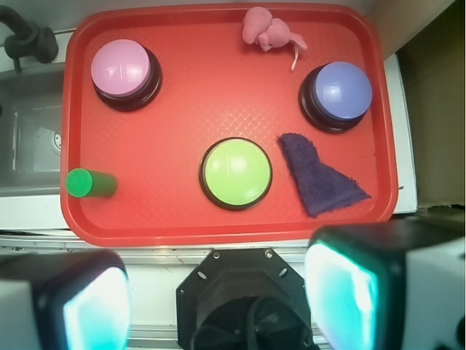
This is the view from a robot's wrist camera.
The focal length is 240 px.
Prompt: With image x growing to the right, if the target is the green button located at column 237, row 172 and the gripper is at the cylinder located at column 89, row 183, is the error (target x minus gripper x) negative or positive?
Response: positive

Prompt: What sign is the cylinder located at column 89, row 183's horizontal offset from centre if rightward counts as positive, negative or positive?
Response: negative

